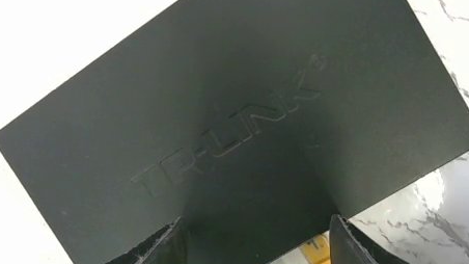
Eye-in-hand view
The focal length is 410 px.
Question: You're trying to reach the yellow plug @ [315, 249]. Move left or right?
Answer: Should be right.

